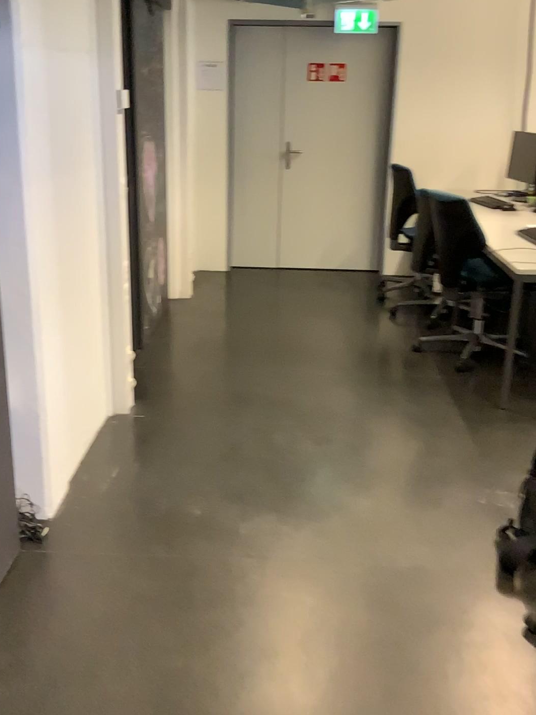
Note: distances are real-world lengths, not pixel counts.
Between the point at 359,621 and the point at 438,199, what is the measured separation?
2871 mm

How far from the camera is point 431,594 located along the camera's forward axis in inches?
104

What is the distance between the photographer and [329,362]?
4.69 m

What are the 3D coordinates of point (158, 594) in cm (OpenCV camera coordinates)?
(-35, 76, 260)

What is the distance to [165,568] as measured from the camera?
274 centimetres

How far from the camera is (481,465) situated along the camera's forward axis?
139 inches

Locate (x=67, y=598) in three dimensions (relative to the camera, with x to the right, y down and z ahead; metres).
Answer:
(-0.63, 0.76, 2.56)

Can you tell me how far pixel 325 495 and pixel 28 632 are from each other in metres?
1.28

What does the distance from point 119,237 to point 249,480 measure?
1.35m

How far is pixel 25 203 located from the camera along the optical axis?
2.59 metres

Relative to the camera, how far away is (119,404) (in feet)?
12.9

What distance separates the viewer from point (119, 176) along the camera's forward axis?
3.76 meters

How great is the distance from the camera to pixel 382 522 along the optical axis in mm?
3053

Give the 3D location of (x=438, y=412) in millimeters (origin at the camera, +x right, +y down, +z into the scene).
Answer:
(852, 272, 4047)

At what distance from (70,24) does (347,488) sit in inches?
82.5

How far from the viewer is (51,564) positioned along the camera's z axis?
8.99 feet

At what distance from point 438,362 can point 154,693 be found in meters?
2.98
